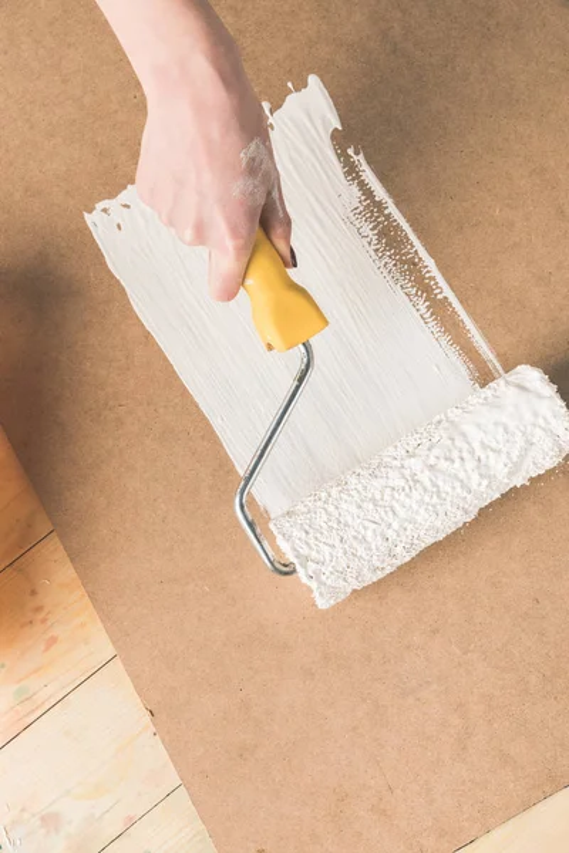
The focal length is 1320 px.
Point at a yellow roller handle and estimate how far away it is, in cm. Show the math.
Pixel: (279, 300)
Opposite edges: (258, 231), (298, 344)
Size in the image = sqrt((298 - 258)^2 + (344 - 231)^2) = 120 px
Actual size: about 6.6 cm
Depth = focal length * actual size / size in the image = 1320 * 6.6 / 120 = 72.6 cm
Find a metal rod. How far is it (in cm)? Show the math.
Pixel: (263, 458)
Opposite edges: (258, 552), (300, 344)
Size in the image = sqrt((300 - 258)^2 + (552 - 344)^2) = 212 px
Actual size: about 12.9 cm
Depth = focal length * actual size / size in the image = 1320 * 12.9 / 212 = 80.3 cm
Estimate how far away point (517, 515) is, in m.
0.846
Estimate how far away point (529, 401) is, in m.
0.791
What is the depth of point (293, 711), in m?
0.843
